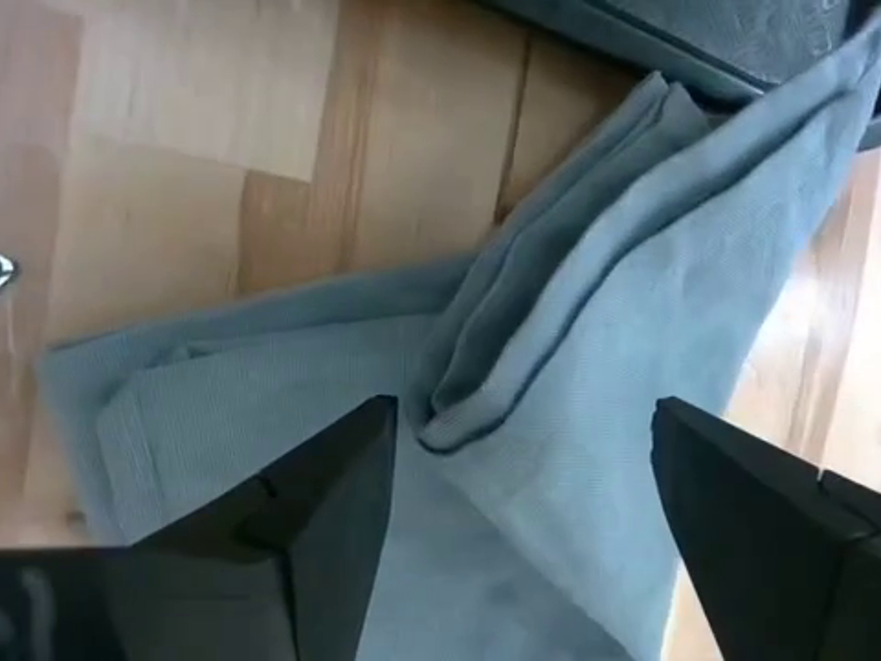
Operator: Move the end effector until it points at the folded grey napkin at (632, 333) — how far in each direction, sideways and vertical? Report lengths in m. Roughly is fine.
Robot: right 0.02 meters, then up 0.01 meters
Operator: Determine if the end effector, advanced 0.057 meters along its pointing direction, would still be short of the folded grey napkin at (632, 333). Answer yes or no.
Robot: no
